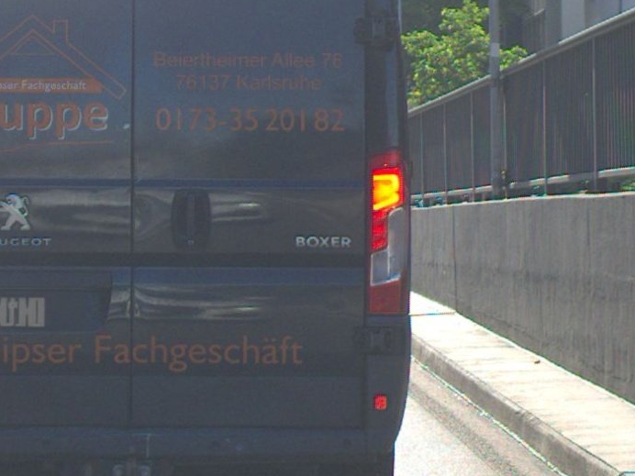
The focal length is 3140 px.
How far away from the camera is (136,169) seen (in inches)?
432

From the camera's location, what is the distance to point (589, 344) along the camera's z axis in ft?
59.4

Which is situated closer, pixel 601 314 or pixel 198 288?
pixel 198 288

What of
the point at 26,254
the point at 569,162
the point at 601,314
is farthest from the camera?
the point at 569,162

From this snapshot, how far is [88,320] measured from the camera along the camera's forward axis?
10950 millimetres

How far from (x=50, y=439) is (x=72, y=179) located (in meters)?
0.92

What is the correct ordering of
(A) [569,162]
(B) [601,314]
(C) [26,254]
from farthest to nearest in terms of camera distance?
(A) [569,162] → (B) [601,314] → (C) [26,254]

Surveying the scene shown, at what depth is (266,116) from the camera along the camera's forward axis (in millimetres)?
11030

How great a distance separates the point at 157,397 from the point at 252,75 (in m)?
1.17

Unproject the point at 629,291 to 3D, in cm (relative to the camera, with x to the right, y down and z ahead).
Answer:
(163, 28, 1652)

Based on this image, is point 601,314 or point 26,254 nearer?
point 26,254

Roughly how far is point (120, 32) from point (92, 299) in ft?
3.07

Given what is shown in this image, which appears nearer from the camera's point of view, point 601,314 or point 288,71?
point 288,71

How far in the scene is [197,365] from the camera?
1103cm

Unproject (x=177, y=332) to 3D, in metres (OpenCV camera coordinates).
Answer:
(-0.49, 0.33, 11.02)

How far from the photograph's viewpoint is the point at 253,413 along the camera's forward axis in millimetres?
11013

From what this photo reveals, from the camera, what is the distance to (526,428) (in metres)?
16.2

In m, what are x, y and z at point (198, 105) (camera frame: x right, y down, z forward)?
(-0.42, -0.46, 11.00)

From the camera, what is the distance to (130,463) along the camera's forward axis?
35.8 ft

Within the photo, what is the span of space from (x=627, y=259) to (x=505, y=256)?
243 inches

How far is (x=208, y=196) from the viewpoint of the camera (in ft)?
35.9

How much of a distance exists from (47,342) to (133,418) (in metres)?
0.41

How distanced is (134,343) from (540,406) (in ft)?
17.4
